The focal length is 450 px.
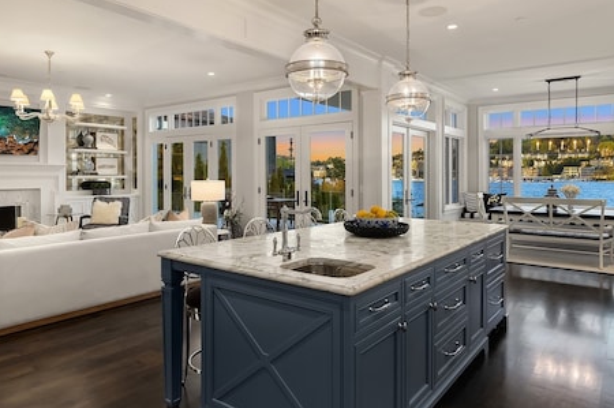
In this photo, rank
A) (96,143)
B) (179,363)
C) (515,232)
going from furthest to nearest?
(96,143), (515,232), (179,363)

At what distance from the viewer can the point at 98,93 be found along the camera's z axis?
8466mm

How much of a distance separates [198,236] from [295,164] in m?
4.20

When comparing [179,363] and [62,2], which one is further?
[62,2]

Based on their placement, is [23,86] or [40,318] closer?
[40,318]

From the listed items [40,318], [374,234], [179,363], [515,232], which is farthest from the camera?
[515,232]

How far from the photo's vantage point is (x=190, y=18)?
3.46 m

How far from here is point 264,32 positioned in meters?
4.13

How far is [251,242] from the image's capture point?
112 inches

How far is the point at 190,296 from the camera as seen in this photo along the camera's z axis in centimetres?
280

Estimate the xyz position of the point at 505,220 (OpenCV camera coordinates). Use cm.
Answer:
(297, 24, 679)

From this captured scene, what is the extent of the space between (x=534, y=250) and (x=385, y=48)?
160 inches

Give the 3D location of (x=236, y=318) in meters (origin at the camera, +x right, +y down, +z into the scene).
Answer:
(-0.33, 0.54, 2.14)

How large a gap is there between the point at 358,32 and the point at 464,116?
518 centimetres

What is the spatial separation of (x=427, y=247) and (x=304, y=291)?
3.46ft

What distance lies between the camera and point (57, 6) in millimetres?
4088

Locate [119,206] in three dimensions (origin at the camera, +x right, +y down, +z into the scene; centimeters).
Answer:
(-336, 4, 802)

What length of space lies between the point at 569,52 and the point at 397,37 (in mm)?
2408

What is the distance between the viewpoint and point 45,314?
3.85 m

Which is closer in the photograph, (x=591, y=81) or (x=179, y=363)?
(x=179, y=363)

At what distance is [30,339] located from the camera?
3576 millimetres

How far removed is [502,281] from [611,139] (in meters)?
5.99

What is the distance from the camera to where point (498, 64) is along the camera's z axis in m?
6.34
